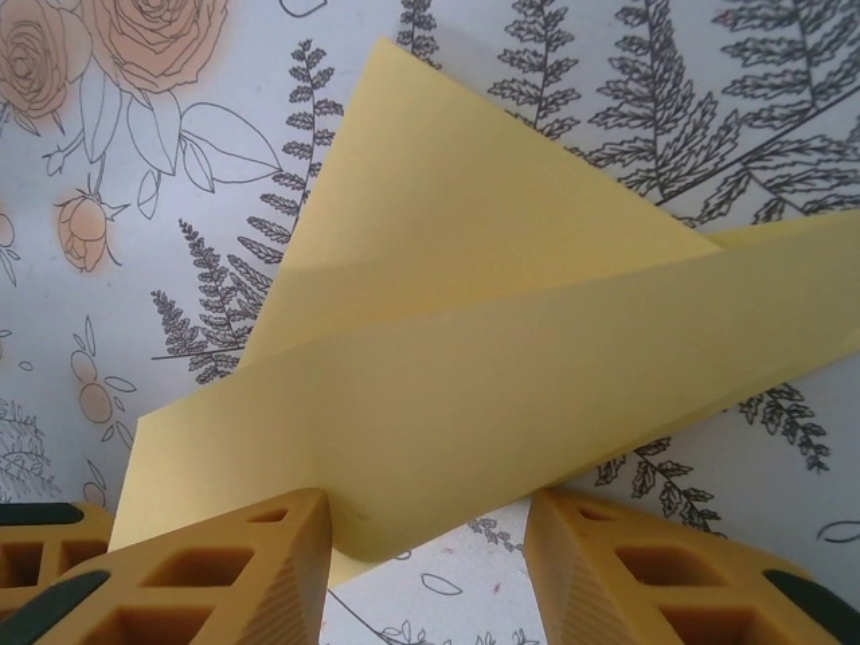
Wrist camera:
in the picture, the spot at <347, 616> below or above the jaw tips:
below
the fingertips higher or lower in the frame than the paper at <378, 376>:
lower
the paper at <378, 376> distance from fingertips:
27 mm
